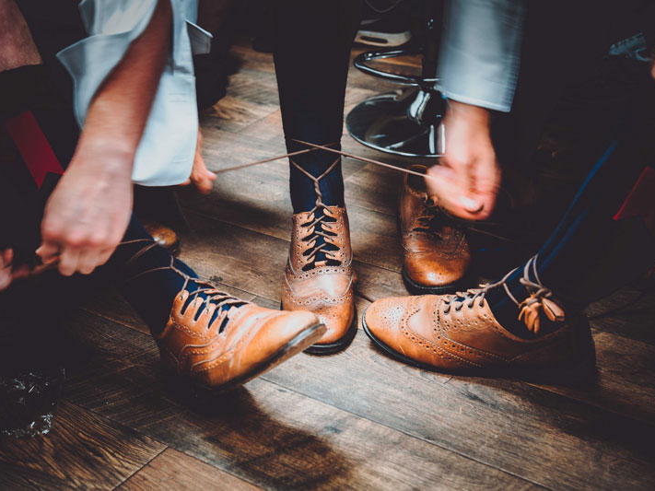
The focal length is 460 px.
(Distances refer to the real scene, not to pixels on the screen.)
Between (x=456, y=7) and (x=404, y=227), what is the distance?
43 centimetres

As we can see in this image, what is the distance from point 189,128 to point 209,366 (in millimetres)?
348

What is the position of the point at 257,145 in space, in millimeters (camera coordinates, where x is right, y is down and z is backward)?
(-222, -320, -1474)

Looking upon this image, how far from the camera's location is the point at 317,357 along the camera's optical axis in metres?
0.80

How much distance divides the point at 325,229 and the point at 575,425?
522 mm

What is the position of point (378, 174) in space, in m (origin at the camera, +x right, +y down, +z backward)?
(0.15, -0.21, -1.34)

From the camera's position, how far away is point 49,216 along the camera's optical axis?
1.63ft

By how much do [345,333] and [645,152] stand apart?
0.51 m

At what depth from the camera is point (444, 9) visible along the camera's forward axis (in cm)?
84

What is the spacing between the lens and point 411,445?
0.67 meters

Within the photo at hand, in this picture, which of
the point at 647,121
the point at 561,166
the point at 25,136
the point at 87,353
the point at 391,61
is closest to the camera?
the point at 647,121

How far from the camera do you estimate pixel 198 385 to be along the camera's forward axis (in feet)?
2.35

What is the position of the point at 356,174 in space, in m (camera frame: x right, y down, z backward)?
(0.08, -0.21, -1.33)

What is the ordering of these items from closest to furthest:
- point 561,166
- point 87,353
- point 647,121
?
point 647,121 < point 87,353 < point 561,166

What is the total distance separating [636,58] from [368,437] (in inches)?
68.0

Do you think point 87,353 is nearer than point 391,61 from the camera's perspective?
Yes

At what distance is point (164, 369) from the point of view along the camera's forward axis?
783 mm

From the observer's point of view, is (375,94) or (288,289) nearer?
(288,289)

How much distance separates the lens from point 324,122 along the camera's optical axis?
2.89 ft

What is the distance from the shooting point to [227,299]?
2.46ft

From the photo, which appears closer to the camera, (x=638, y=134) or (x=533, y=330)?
(x=638, y=134)

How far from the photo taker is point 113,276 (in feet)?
2.33

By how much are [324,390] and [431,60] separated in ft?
3.45
